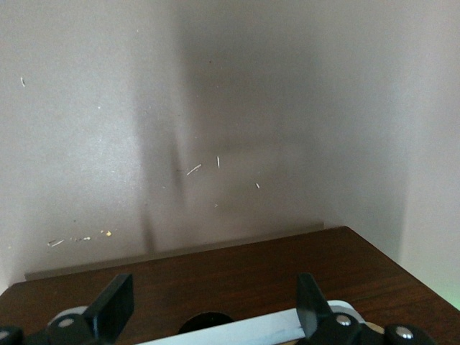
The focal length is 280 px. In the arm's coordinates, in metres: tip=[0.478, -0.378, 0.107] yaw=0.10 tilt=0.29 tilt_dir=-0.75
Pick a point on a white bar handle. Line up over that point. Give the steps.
White bar handle: pixel (237, 332)
Spot straight below the gripper: (199, 205)
Offset right in the image: about 0.010 m
Offset up in the image: about -0.023 m
Image right, in the arm's axes = (cos(yaw), sin(yaw)) = (cos(0.10), sin(0.10)) = (0.995, 0.100)
Image up, in the arm's axes = (-sin(yaw), cos(yaw)) = (-0.100, 0.995)
Move = offset right * image right + offset up * image up = 0.010 * (0.995, 0.100) + (-0.023) * (-0.100, 0.995) = (0.012, -0.022) m
Goal = tip + move = (0.478, -0.378) + (0.012, -0.022) = (0.490, -0.400) m
Distance to move = sqrt(0.012^2 + (-0.022)^2) = 0.025 m
Lined up before the move (within 0.02 m)? 0.025 >= 0.02, so no
